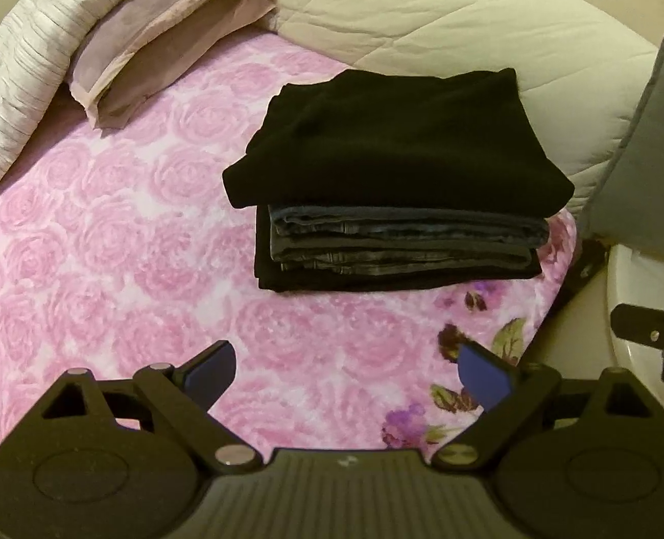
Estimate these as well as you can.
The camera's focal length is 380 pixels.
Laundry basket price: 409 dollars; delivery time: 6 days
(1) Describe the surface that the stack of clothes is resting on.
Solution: The stack rests on a soft, bed-like surface covered in pink floral fabric.
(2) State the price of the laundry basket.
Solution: The laundry basket's price is 409 dollars.
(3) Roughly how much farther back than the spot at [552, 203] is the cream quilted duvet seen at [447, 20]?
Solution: 0.089m
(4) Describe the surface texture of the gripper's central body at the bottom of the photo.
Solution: The central body of the gripper has a ribbed texture of parallel vertical ridges.
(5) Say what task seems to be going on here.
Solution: Clothes seem to be getting folded and stacked in a pile.
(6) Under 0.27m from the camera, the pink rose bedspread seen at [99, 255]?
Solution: no
